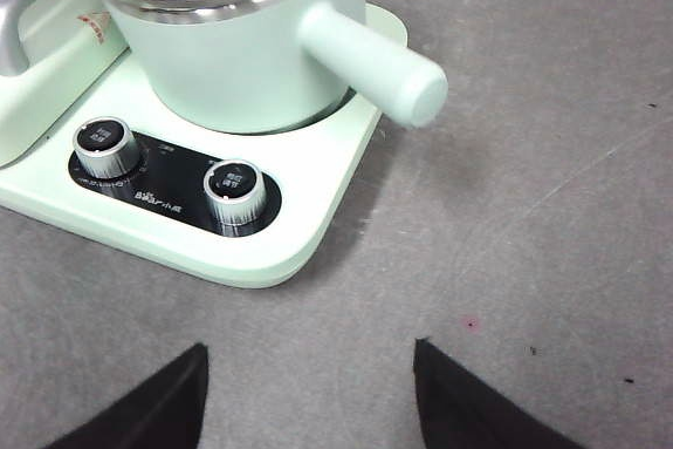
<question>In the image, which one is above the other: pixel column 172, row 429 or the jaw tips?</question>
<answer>In the image, the jaw tips are above pixel column 172, row 429.</answer>
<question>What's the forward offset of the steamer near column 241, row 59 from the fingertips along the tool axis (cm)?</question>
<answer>Around 19.7 cm to go.</answer>
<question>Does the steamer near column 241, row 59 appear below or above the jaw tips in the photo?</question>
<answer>In the photo, the steamer near column 241, row 59 is above the jaw tips.</answer>
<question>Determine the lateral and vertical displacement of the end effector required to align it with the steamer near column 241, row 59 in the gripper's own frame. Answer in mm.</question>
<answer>Move 36 mm left and 56 mm up.</answer>
